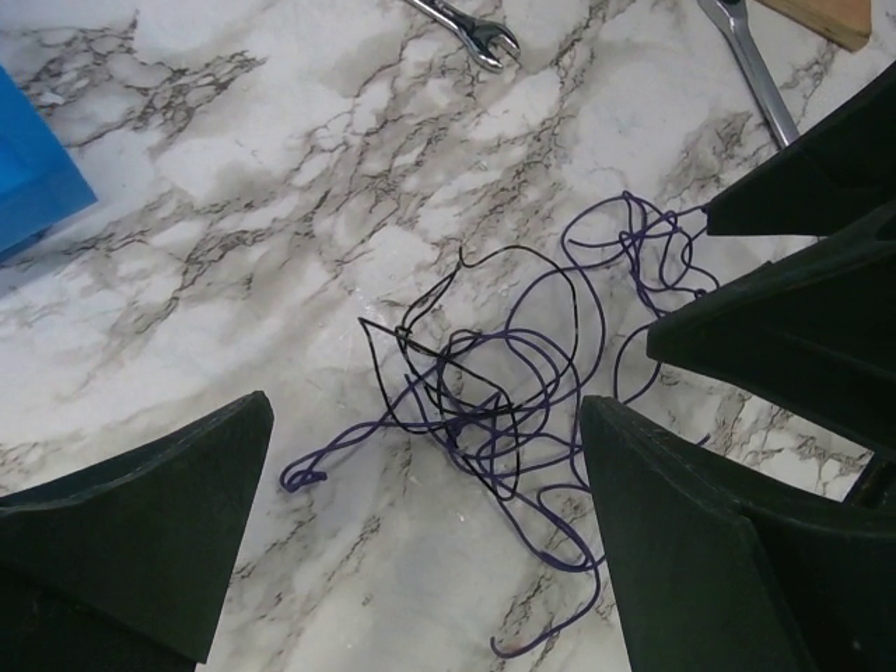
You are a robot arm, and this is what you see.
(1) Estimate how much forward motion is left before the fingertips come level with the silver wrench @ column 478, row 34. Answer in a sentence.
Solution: Counting only the direction the gripper points, the silver wrench @ column 478, row 34 is ahead of the jaw tips by 24.3cm.
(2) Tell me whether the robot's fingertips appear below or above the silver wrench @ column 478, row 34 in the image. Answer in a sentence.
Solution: In the image, the robot's fingertips are below the silver wrench @ column 478, row 34.
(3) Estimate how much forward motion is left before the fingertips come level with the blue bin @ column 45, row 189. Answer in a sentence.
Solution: Counting only the direction the gripper points, the blue bin @ column 45, row 189 is ahead of the jaw tips by 7.2cm.
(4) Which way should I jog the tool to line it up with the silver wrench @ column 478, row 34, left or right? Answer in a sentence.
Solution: To reach the silver wrench @ column 478, row 34, the hand has to go right.
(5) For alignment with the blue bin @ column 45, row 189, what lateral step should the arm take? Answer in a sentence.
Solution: Measured left/right from the fingertips, the blue bin @ column 45, row 189 sits 12.8cm left.
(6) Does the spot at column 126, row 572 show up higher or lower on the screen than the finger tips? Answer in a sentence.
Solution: The spot at column 126, row 572 is lower in the image.
